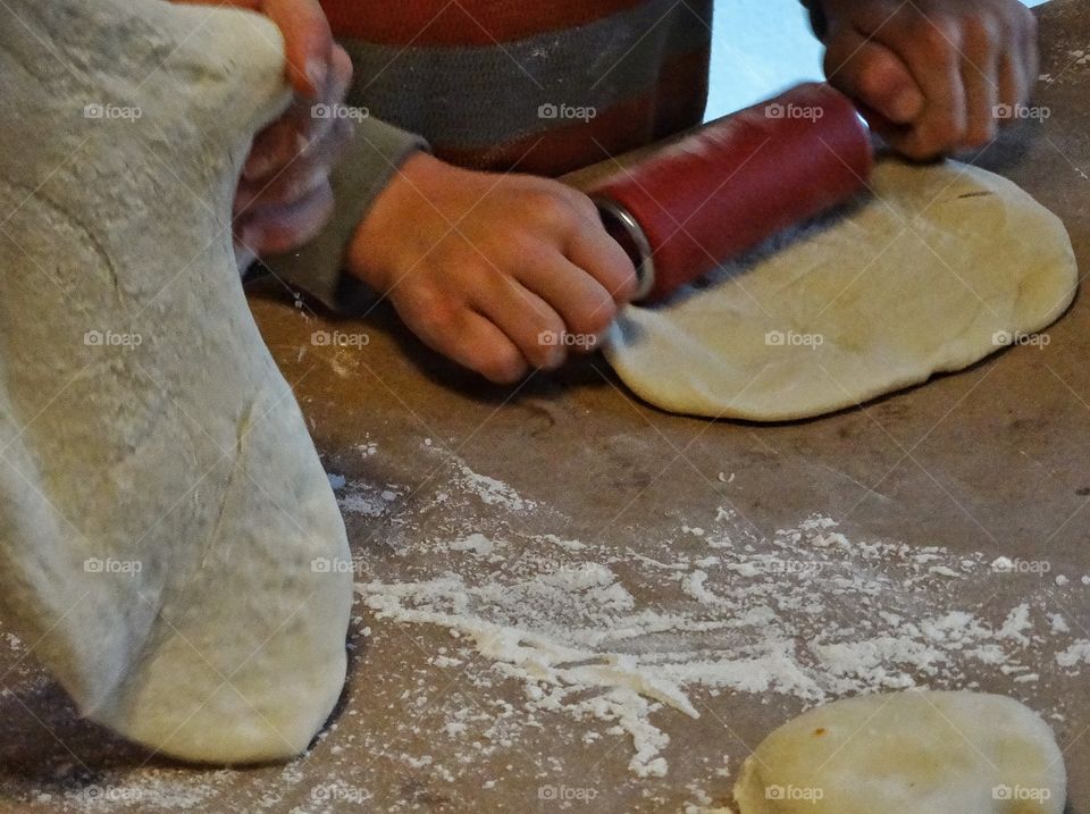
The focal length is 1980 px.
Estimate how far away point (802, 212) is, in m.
0.919
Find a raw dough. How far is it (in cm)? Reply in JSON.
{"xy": [857, 303], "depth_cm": 89.9}
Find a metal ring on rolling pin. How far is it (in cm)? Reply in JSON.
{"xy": [637, 243], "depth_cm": 87.3}
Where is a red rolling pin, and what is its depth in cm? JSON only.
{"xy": [736, 185], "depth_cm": 89.2}
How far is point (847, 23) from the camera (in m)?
0.992
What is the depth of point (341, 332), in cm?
90.1
